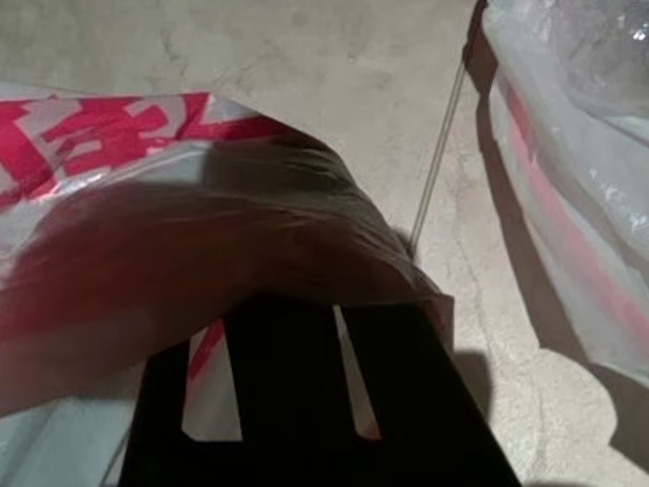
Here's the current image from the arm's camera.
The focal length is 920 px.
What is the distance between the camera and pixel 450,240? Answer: Looks like 38.7 cm.
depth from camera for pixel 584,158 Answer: The depth is 32.2 cm.
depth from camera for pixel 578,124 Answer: Pixel 578,124 sits about 32.8 cm away.
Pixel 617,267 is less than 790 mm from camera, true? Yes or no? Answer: Yes
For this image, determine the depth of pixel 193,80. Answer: I'd estimate 40.2 cm.
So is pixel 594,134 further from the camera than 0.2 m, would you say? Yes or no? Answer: Yes
